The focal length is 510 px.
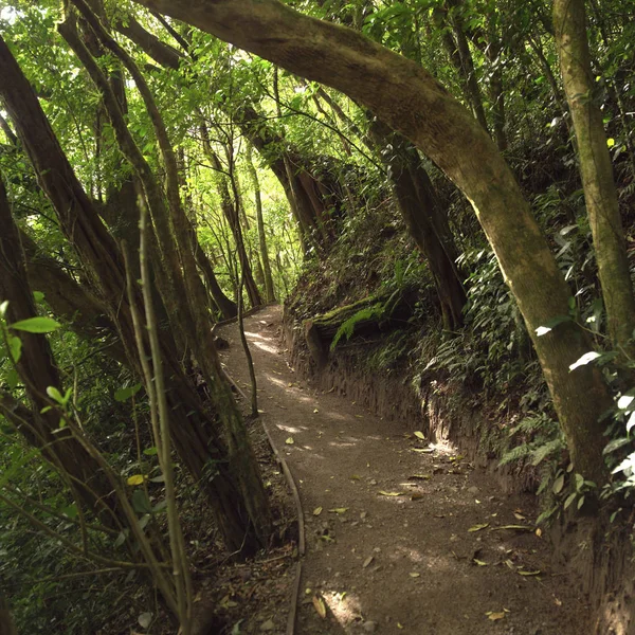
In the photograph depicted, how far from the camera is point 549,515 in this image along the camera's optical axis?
14.1 feet

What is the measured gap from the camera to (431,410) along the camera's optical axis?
22.8 feet

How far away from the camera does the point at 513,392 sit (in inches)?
220

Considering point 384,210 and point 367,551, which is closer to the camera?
point 367,551

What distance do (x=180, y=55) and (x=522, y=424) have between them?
11.5m

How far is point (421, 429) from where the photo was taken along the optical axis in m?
7.13

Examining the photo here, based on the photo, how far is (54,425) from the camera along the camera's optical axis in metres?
3.47

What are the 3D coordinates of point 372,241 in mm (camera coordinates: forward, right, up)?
(10516, 1122, 1558)

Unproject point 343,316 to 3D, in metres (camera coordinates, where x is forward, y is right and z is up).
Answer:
(9.50, 0.48, 0.01)

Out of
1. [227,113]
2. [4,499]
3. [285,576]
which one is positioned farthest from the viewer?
[227,113]

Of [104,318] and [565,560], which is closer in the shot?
[565,560]

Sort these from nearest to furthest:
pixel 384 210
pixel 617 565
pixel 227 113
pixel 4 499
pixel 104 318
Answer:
pixel 4 499, pixel 617 565, pixel 104 318, pixel 227 113, pixel 384 210

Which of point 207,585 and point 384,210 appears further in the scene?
point 384,210

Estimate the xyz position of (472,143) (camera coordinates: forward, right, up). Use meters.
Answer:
(3.82, 1.16, 1.30)

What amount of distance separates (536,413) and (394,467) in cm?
200

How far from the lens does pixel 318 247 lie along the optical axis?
520 inches

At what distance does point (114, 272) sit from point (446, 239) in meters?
4.52

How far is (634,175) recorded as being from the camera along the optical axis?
4758 millimetres

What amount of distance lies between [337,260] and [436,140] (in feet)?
25.5

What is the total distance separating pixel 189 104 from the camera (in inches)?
294

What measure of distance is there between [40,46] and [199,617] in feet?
25.1

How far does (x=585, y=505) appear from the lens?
154 inches

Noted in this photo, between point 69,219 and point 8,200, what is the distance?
52cm
